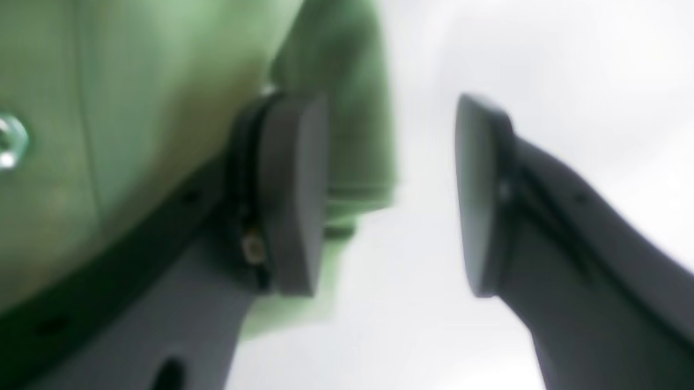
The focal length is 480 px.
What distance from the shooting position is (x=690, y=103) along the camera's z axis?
0.171 metres

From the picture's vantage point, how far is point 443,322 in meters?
0.172

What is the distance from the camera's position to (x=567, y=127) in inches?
6.76

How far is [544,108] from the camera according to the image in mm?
170

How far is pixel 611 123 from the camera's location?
172mm

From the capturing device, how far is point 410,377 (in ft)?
0.564

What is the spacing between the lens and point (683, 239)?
179mm

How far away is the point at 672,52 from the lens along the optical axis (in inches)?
6.60
